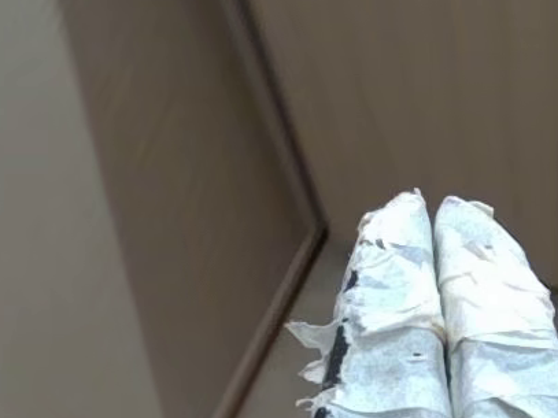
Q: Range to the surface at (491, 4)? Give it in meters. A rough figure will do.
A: About 0.68 m.
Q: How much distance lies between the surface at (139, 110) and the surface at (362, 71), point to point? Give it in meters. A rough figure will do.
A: Around 0.20 m.
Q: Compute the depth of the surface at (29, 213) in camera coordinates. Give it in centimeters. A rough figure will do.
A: Depth: 67 cm.
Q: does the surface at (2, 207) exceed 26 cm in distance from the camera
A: Yes.
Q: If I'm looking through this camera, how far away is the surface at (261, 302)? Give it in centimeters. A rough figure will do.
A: Looks like 101 cm.
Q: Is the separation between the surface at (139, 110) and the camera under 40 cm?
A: No.
